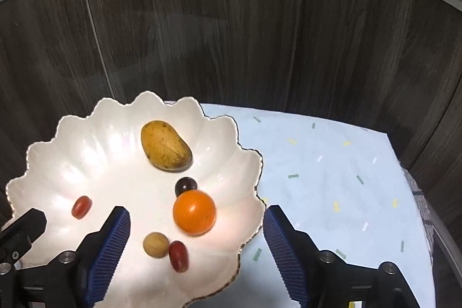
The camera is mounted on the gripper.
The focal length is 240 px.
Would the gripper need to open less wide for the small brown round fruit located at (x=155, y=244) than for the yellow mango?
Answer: yes
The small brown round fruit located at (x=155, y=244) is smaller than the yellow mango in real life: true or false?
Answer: true
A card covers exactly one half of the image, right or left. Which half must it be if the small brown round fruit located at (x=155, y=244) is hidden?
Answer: left
